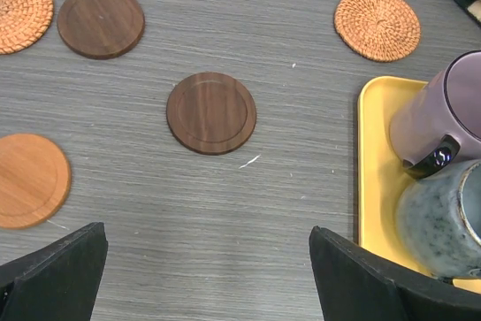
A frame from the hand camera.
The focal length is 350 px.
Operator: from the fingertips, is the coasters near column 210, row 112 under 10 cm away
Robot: no
